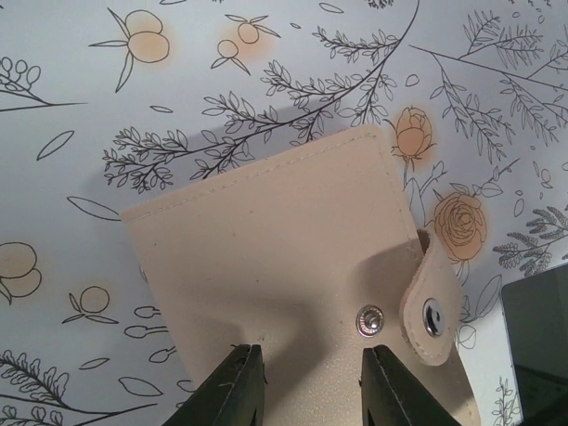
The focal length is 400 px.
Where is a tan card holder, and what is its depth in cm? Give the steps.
Pixel: (277, 246)
Endpoints: (187, 369), (448, 261)
Size in pixels = sqrt((448 - 187)^2 + (369 - 261)^2) = 282 px
Physical size: about 7.6 cm
Distance from the camera = focal length * physical size / size in pixels = 400 * 7.6 / 282 = 10.8 cm
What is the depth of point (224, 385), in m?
0.072
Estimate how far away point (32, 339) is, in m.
0.096
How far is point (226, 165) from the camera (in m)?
0.118
